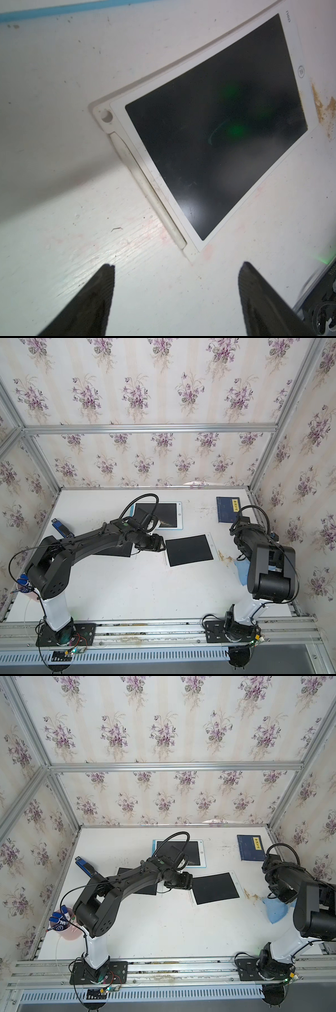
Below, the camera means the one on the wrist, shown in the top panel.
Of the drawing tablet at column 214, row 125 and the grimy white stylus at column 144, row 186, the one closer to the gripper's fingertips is the grimy white stylus.
